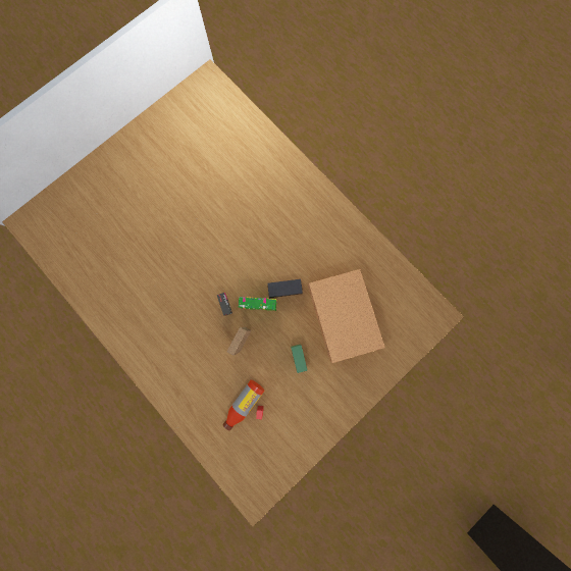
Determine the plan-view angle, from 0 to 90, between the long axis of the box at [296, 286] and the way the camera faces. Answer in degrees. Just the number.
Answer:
80
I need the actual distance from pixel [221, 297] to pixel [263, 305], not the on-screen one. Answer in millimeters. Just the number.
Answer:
146
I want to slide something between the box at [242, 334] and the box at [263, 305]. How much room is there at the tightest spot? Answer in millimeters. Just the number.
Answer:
60
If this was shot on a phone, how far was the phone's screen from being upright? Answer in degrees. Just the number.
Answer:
82
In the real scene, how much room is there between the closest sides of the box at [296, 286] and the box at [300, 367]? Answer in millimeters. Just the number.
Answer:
161
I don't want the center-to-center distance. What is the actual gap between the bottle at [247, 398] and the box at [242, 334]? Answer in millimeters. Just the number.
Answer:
91
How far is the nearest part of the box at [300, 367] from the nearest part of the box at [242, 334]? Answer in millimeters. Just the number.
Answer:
137
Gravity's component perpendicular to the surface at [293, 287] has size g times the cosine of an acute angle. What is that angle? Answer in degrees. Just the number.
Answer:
0
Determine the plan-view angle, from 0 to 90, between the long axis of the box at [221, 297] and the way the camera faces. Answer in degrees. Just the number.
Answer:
22
